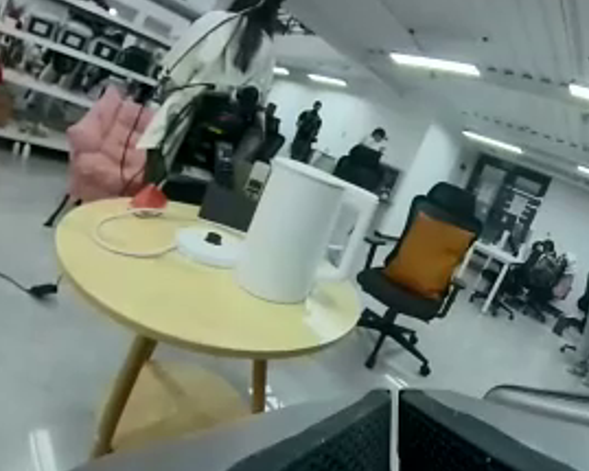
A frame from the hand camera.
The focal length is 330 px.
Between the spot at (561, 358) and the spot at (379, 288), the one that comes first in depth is the spot at (379, 288).
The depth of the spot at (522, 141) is 4.2 m.
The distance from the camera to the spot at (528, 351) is 2.7 m.
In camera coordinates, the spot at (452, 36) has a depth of 3.1 m.
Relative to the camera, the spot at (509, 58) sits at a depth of 2.9 m.
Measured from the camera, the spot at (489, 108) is 4.4 m away.
